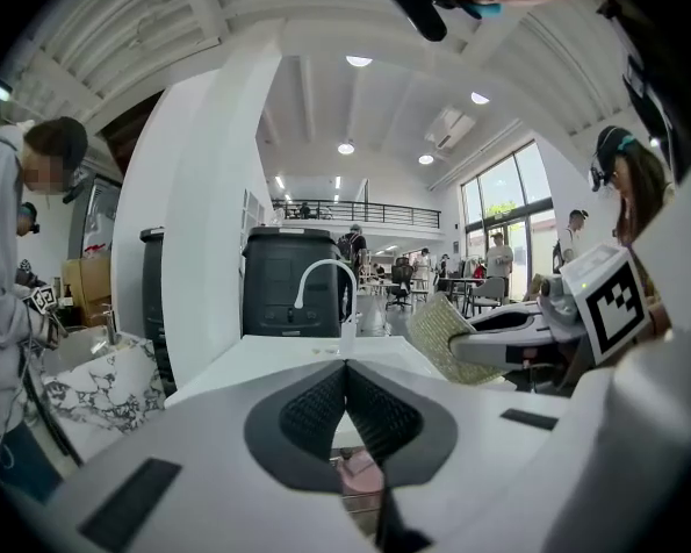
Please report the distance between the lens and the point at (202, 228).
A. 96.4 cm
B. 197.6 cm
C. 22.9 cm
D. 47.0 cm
D
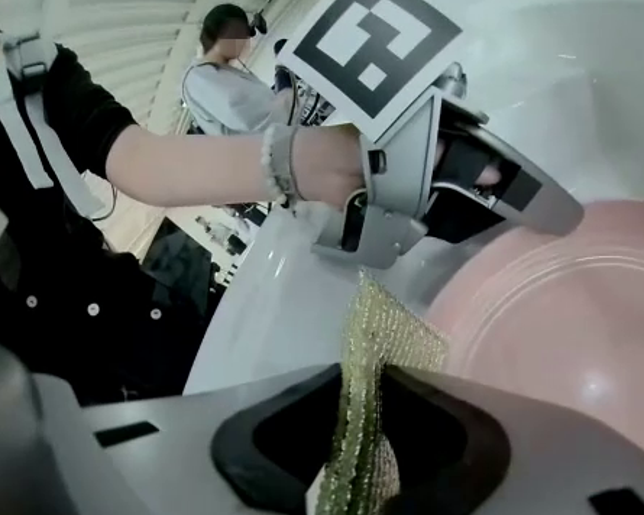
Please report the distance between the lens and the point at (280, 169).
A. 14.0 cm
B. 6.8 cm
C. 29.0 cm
A
